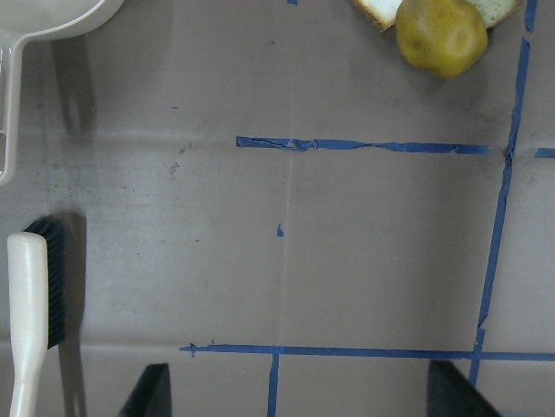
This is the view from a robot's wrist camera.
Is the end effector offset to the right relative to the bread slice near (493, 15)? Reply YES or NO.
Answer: NO
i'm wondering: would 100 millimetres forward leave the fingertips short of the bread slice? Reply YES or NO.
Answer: YES
